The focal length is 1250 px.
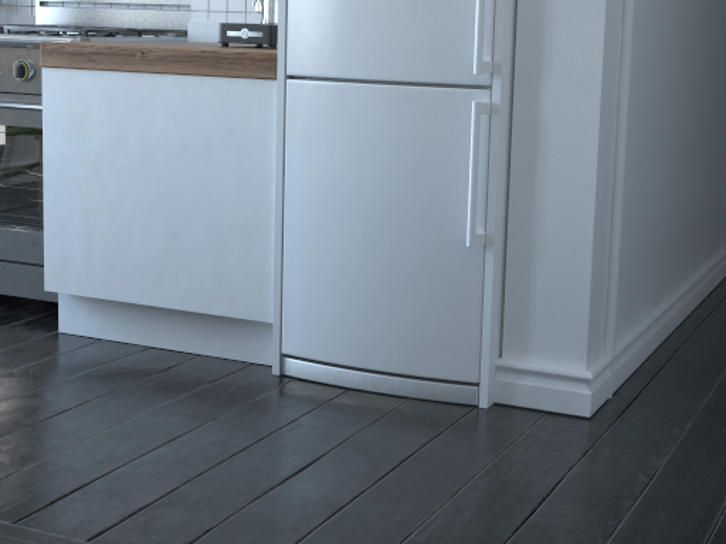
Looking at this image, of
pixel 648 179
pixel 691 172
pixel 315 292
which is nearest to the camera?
pixel 315 292

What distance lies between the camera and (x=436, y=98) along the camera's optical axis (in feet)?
10.1

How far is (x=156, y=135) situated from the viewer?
3493mm

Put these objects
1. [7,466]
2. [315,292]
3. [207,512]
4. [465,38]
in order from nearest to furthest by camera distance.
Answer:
[207,512] < [7,466] < [465,38] < [315,292]

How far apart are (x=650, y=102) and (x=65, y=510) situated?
1.96m

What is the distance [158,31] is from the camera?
13.7ft

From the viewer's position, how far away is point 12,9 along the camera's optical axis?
468 centimetres

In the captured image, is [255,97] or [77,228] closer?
[255,97]

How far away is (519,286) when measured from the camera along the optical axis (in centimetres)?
317

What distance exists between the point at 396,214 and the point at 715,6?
176cm

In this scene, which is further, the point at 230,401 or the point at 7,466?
the point at 230,401

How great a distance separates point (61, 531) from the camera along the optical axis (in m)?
2.40

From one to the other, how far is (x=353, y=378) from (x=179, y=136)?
0.83 metres

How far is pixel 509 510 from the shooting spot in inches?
100

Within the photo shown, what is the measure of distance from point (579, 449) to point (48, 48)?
1.89m

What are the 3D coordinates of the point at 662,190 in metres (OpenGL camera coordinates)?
(0.92, 0.25, -3.78)

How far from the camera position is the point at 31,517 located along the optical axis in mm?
2465

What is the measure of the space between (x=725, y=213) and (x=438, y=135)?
2201mm

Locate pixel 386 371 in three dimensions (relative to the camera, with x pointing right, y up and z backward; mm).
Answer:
(62, -259, -3274)

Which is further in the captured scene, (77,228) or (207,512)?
(77,228)

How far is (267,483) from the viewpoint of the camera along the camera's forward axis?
2.66 meters

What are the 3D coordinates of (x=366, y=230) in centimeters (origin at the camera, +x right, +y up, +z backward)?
(1, 11, -323)

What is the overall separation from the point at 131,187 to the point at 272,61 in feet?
1.94
